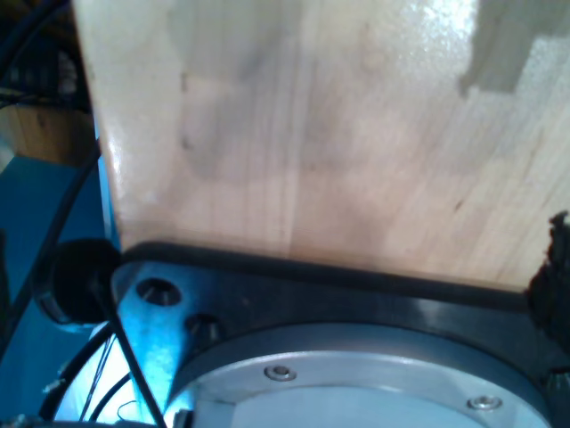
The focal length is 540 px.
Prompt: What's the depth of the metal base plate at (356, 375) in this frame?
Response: The depth of the metal base plate at (356, 375) is 139 mm.

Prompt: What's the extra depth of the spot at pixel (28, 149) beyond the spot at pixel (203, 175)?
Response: Subtracting the depth of the spot at pixel (203, 175) from that of the spot at pixel (28, 149) gives 1190 mm.

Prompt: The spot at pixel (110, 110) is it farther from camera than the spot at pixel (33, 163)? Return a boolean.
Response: False

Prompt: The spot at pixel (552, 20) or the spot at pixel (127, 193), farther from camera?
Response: Between the spot at pixel (552, 20) and the spot at pixel (127, 193), the more distant from the lens is the spot at pixel (127, 193).

